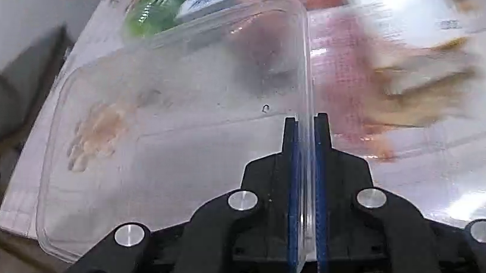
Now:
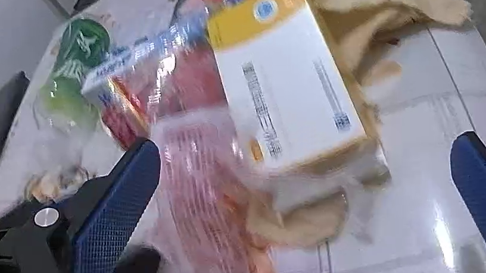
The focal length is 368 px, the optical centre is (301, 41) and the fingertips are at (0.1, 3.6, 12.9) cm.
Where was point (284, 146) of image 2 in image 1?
[405, 38]
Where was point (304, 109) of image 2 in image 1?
[420, 14]
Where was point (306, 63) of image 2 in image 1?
out of view
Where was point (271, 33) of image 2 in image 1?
out of view
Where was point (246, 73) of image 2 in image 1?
out of view
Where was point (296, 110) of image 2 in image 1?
[413, 14]
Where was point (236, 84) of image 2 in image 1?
out of view
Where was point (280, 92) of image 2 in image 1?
[400, 2]
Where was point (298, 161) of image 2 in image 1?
[417, 50]
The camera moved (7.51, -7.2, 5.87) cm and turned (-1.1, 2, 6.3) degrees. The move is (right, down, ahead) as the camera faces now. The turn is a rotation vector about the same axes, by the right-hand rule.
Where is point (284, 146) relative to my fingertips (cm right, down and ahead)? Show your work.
Match in image 1: (405, 38)
Lens distortion: small
With the camera's turn undone = (405, 38) rotated by (1.1, -2, -6.3) degrees = (390, 20)
Disparity in y = 20 − 146 = -126 px
Pixels from centre = 20 − 41 = -21 px
Depth = (focal length × move down − pixels from centre × move ahead) / disparity = (368 × (-7.2) − (-21) × 5.87) / (-126) = (-2649.6 − (-123.27)) / (-126) = -2526.33 / (-126) = 20.1 cm
Right of the camera ≈ -1.0 cm
Down from the camera ≈ 5.9 cm
From the fingertips = (right, down, depth) − fingertips = (-1.0, 5.9, 20.1) − (0.1, 3.6, 12.9) = (-1.1, 2.3, 7.2) cm
Between the fingers? no
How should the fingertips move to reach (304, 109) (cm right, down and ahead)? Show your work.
Match in image 1: (420, 14)
Lens distortion: small
With the camera's turn undone = (420, 14) rotated by (1.1, -2, -6.3) degrees = (402, -5)
Disparity in y = -5 − 109 = -114 px
Pixels from centre = -5 − 41 = -46 px
Depth = (focal length × move down − pixels from centre × move ahead) / disparity = (368 × (-7.2) − (-46) × 5.87) / (-114) = (-2649.6 − (-270.02)) / (-114) = -2379.58 / (-114) = 20.9 cm
Right of the camera = (x − centre x) × depth / focal length = (304 − 301) × 20.9 / 368 = 0.2 cm
Down from the camera = (y − centre y) × depth / focal length = (109 − 41) × 20.9 / 368 = 3.9 cm
From the fingertips = (right, down, depth) − fingertips = (0.2, 3.9, 20.9) − (0.1, 3.6, 12.9) = (0.1, 0.3, 8.0) cm
Between the fingers? no
